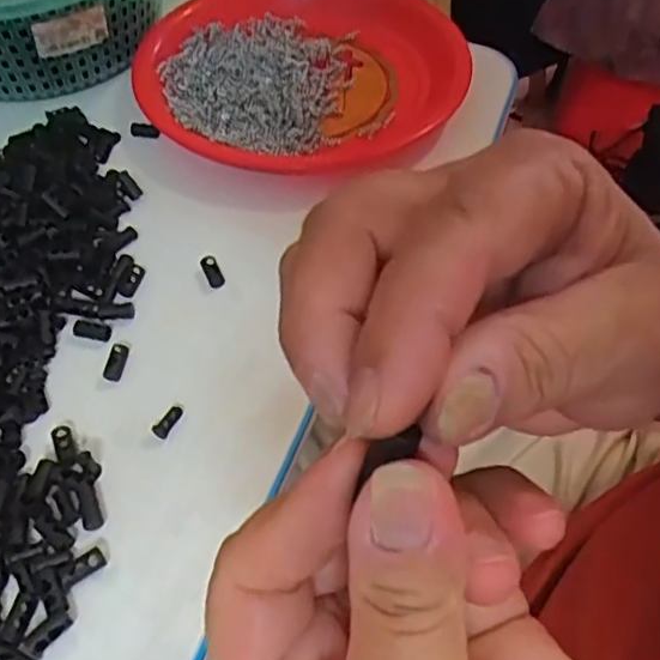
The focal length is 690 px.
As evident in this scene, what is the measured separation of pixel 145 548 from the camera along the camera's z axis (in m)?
0.30

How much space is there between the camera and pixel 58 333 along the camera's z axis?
0.36 m

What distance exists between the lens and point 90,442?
33.0 cm

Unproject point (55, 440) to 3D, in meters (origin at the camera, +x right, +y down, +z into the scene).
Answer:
(-0.129, 0.052, 0.325)

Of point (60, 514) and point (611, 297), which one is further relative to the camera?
point (60, 514)

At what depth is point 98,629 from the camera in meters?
0.28

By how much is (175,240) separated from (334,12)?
0.897 ft

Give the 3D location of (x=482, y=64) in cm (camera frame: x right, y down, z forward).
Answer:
(12.2, -21.3, 54.7)

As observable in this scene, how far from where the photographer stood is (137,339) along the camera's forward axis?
1.188ft

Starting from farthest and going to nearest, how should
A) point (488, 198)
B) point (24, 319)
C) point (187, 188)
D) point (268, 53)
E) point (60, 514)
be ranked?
point (268, 53) → point (187, 188) → point (24, 319) → point (60, 514) → point (488, 198)

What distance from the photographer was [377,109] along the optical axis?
18.78 inches

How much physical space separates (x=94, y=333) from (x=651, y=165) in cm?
60.3

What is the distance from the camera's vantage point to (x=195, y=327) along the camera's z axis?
0.37 m

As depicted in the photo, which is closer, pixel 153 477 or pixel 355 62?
pixel 153 477

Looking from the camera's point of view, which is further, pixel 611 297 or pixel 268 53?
pixel 268 53

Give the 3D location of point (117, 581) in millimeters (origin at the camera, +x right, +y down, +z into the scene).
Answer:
(-89, 105, 290)

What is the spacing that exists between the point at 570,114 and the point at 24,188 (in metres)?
0.79

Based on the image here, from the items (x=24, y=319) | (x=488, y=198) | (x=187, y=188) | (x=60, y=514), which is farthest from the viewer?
(x=187, y=188)

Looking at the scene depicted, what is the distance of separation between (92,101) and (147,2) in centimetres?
8.3

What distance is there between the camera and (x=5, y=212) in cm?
40.0

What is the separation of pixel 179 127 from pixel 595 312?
1.158ft

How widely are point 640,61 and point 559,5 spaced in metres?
0.20

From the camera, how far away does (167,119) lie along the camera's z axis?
44.1 centimetres
